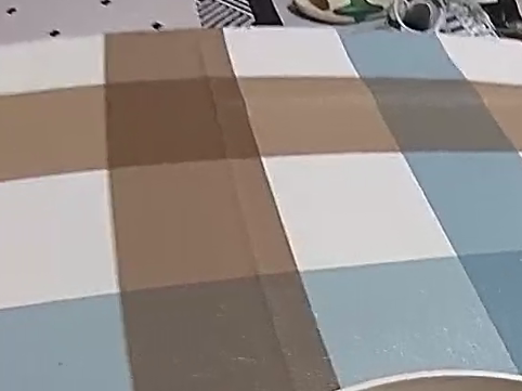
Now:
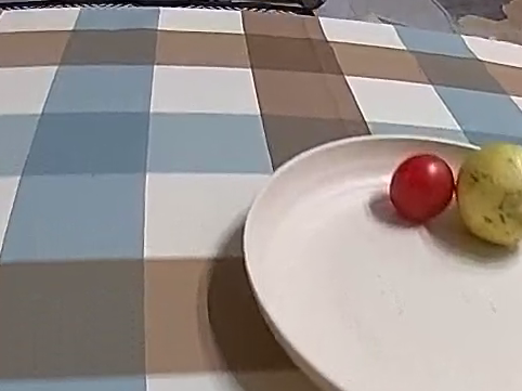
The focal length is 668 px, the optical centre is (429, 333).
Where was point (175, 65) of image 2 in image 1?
out of view
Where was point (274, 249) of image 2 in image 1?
out of view
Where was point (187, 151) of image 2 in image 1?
out of view
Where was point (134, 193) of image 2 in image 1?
out of view
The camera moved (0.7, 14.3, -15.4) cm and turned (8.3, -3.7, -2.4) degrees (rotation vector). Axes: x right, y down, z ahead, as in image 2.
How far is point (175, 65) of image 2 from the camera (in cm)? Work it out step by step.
Same point in image 1: out of view, so can't triangulate
Depth ≈ 38.4 cm
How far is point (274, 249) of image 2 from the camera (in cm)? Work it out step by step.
Same point in image 1: out of view, so can't triangulate
Depth ≈ 26.6 cm
